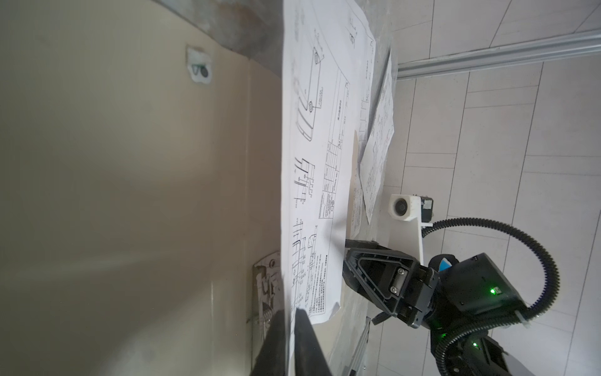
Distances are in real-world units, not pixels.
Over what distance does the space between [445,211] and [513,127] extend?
244mm

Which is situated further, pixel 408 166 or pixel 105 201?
pixel 408 166

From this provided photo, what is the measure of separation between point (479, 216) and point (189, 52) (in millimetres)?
731

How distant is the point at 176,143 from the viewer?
0.083m

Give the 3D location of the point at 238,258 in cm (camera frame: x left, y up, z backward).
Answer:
(3.1, -3.3, -12.2)

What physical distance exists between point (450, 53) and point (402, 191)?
0.361m

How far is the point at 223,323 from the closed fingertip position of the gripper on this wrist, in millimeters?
47

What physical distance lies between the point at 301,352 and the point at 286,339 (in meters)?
0.013

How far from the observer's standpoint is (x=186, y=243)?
93 mm

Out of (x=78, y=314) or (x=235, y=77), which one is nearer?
(x=78, y=314)

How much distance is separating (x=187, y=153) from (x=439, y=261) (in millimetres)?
328

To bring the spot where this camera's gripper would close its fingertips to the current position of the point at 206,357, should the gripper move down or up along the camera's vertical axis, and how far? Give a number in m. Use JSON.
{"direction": "down", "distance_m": 0.027}

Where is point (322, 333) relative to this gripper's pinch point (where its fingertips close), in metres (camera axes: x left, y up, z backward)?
(-0.044, -0.122, -0.193)

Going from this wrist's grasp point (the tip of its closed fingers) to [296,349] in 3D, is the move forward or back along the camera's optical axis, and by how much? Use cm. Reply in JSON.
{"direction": "back", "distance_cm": 2.4}

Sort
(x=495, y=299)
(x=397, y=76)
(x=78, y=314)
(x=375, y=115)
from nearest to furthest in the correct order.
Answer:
(x=78, y=314) → (x=495, y=299) → (x=375, y=115) → (x=397, y=76)

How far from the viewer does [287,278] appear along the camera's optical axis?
0.099 meters

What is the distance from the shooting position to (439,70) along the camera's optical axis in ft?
1.923

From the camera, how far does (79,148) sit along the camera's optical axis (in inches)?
2.36

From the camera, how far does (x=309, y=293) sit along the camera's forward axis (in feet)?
0.582

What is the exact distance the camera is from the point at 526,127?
0.513m

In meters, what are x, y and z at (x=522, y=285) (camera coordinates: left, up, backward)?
(-0.575, -0.201, -0.520)

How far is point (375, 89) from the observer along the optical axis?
37.7 centimetres

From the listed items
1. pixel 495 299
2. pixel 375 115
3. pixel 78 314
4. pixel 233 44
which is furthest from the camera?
pixel 375 115

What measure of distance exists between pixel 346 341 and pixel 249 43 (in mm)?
490

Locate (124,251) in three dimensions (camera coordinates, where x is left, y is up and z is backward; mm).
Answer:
(58, -17, -73)

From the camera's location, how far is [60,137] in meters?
0.057

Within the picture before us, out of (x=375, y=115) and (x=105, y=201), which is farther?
(x=375, y=115)
